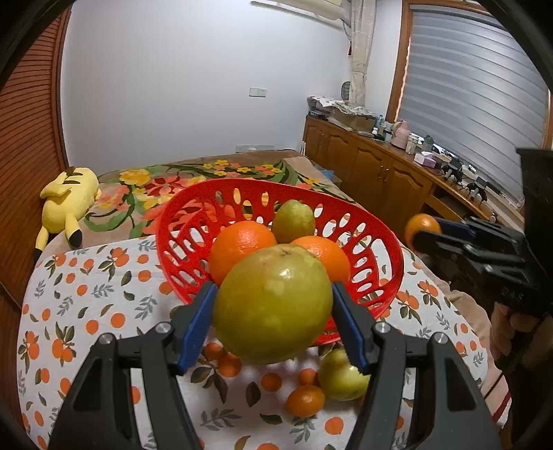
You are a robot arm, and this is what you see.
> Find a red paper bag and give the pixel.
No red paper bag in view, so I can't say.
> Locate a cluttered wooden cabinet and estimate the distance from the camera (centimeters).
x=380, y=166, 139.9 cm
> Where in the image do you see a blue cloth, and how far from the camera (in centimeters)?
No blue cloth in view, so I can't say.
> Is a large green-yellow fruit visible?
Yes
